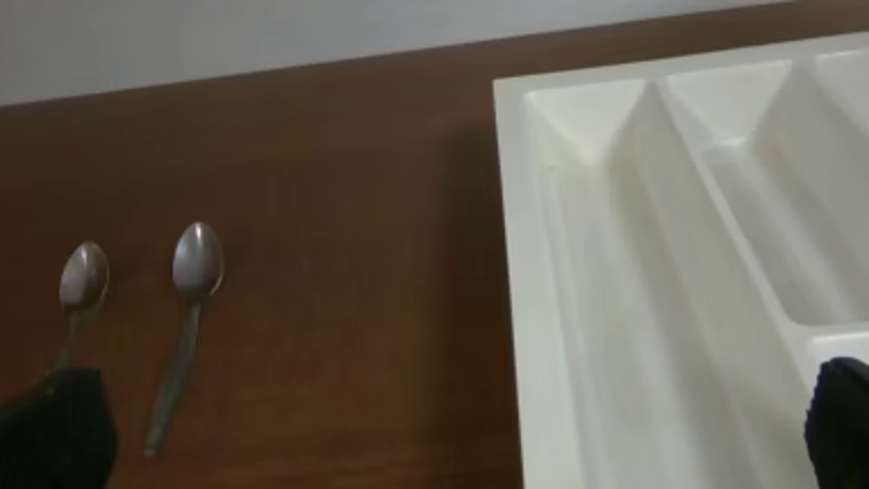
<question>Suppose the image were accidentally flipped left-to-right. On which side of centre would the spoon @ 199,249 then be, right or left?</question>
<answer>right</answer>
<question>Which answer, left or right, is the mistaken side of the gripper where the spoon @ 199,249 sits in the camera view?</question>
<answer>right</answer>
